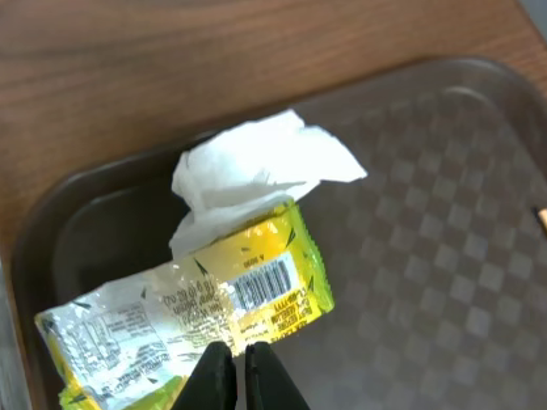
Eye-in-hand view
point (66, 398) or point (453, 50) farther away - point (453, 50)
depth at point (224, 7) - 27.9 centimeters
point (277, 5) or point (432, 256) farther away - point (277, 5)
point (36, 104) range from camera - 24.6 centimeters
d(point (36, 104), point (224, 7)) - 13.5 centimeters
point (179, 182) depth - 21.4 centimeters
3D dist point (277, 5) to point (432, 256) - 18.5 centimeters
